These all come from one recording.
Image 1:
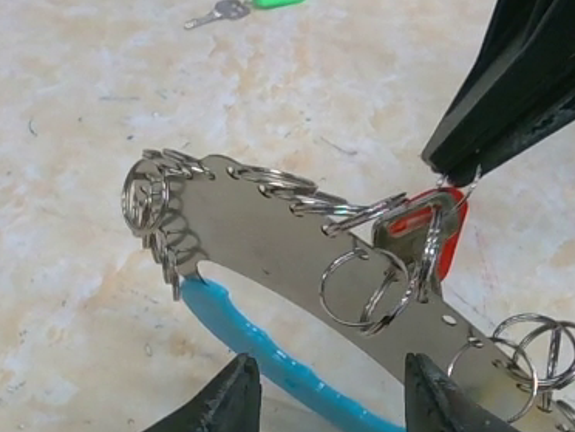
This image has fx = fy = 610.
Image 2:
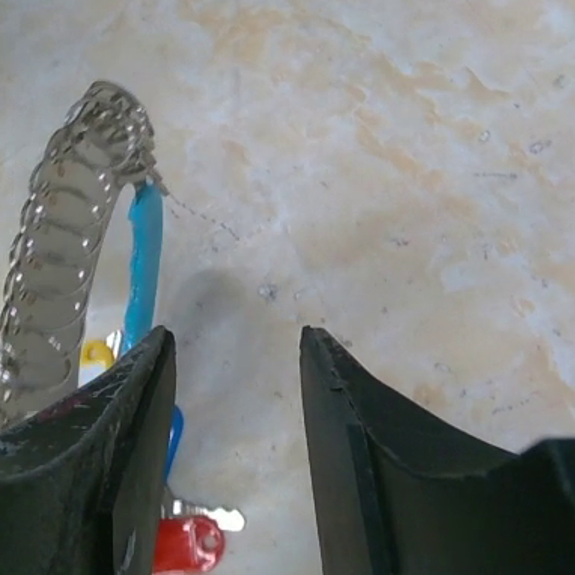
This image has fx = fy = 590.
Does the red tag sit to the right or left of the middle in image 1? Right
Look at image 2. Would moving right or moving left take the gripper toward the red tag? Left
